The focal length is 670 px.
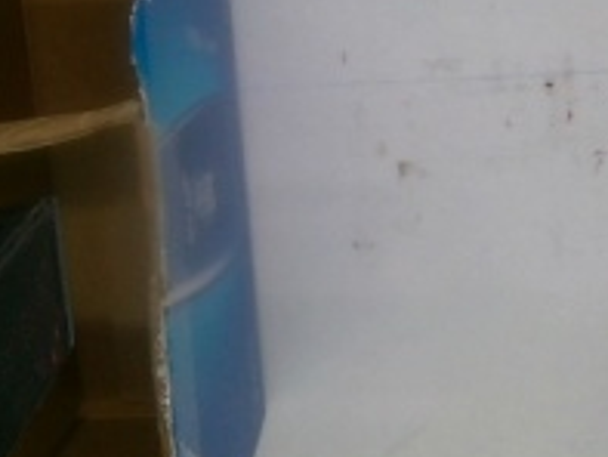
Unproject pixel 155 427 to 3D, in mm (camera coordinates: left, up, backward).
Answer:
(73, -98, -334)

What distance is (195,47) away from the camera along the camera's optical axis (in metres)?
0.21

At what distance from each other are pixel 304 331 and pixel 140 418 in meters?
0.09

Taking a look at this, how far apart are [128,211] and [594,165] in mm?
221

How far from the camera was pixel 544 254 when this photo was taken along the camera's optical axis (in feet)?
1.05

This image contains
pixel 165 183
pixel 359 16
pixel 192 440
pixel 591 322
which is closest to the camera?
pixel 165 183

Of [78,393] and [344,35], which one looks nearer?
[344,35]

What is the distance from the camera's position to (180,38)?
188mm

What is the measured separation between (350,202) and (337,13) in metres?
0.09

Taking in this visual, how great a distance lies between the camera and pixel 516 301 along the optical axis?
32.6cm

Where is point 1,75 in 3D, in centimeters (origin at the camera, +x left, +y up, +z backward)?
(13.0, 6.6, -27.9)

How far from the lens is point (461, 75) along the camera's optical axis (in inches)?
12.03

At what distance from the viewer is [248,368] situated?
29.5 cm

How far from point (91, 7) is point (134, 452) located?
0.21 m

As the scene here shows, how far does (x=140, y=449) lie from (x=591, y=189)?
243 mm

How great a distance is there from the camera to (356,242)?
0.32 meters

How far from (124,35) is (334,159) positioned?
4.46 inches

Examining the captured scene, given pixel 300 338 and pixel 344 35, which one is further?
pixel 300 338

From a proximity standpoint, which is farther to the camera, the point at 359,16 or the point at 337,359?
the point at 337,359

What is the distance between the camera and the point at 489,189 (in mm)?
316

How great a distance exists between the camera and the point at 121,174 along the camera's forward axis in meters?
0.32

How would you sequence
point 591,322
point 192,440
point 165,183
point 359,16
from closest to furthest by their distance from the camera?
1. point 165,183
2. point 192,440
3. point 359,16
4. point 591,322

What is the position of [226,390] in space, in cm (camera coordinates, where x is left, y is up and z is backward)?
(2.8, -5.8, -24.3)
